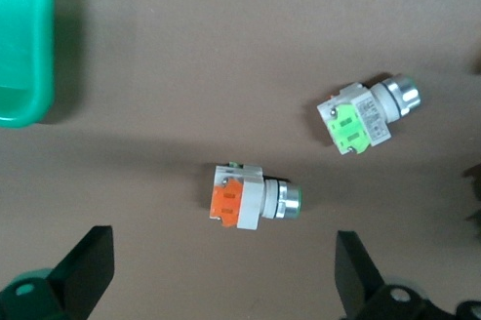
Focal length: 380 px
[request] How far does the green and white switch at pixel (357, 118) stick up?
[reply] It's 29 millimetres tall.
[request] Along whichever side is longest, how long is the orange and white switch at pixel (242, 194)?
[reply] around 62 millimetres
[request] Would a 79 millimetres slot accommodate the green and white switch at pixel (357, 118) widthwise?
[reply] Yes
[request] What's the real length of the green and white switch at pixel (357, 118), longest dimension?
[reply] Somewhere around 64 millimetres.
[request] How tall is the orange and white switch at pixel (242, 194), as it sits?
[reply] It stands 29 millimetres high.
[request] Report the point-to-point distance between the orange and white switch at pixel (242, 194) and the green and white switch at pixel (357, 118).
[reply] About 92 millimetres.
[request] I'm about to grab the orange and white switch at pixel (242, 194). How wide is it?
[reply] Best guess: 44 millimetres.
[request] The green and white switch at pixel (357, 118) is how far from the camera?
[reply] I'd say 245 millimetres.
